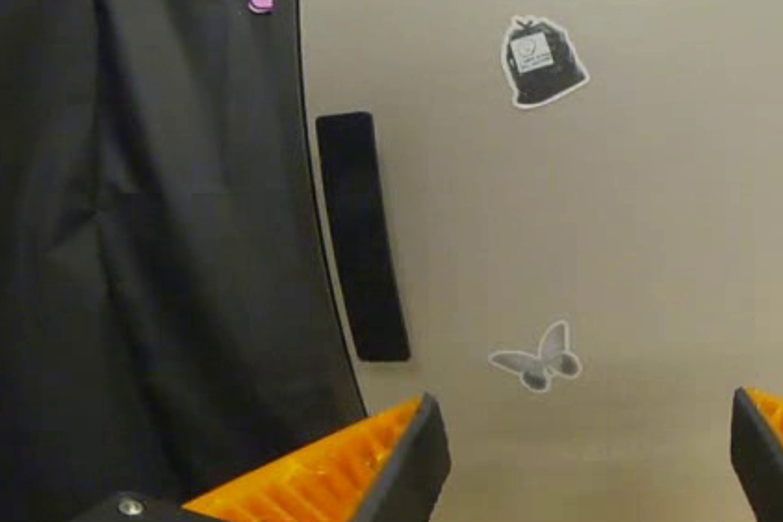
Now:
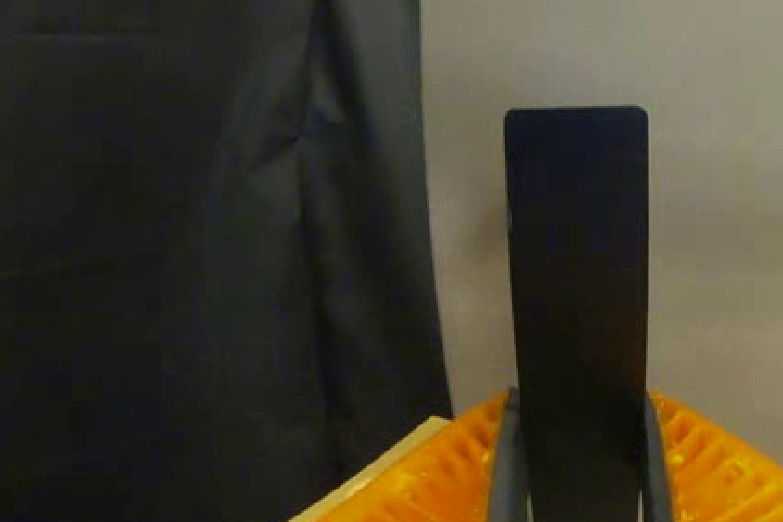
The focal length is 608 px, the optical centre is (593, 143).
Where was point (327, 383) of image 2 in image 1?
[169, 461]
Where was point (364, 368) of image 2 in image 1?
[204, 438]
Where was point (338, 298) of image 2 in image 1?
[158, 371]
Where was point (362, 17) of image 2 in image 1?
[144, 80]
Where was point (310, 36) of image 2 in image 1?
[96, 102]
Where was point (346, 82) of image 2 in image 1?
[133, 148]
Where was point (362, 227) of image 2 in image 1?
[167, 296]
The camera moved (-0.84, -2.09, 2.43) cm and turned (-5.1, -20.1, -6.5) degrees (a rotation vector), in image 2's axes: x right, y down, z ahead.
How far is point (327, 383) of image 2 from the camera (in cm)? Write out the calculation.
Same point in image 1: (169, 461)
Lens distortion: too large to triangulate
Estimated depth ≈ 93.8 cm
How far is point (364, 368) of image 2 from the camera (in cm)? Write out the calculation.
Same point in image 1: (204, 438)
Lens distortion: too large to triangulate
Estimated depth ≈ 94.1 cm
